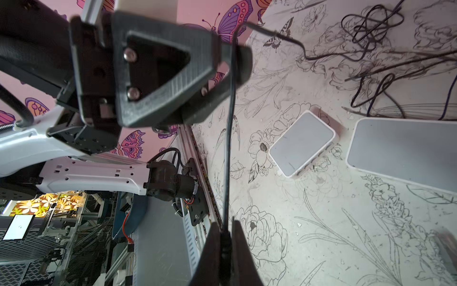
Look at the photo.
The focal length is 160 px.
Decreasing the gripper's distance from the bigger white box at (405, 150) requires a lateral move to the right.
In terms of distance from the viewer, the bigger white box at (405, 150) is, compared with the switch, closer.
The gripper is, relative to the switch in this image, on the left.
